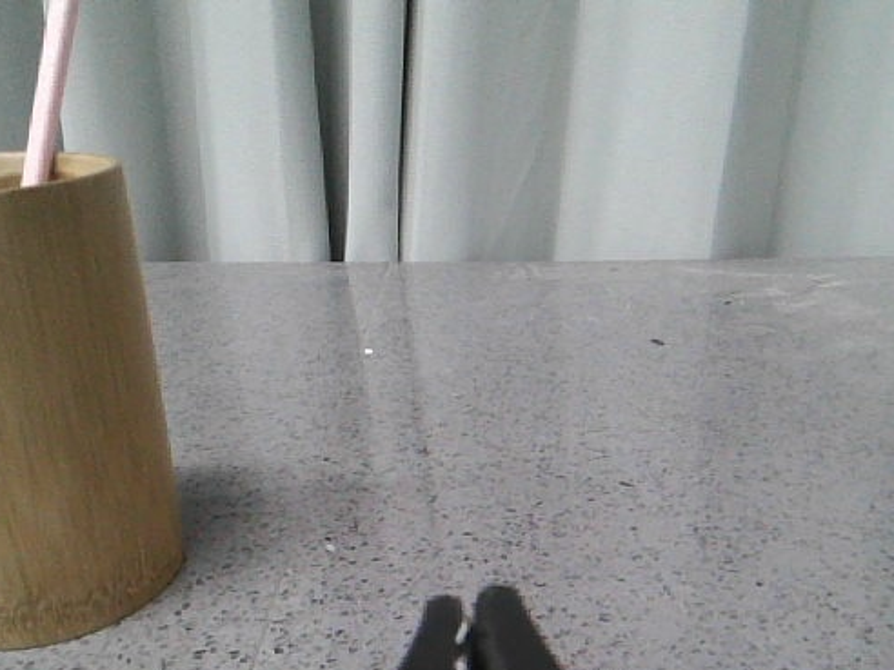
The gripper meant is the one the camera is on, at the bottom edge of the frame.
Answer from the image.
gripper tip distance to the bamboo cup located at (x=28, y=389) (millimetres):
165
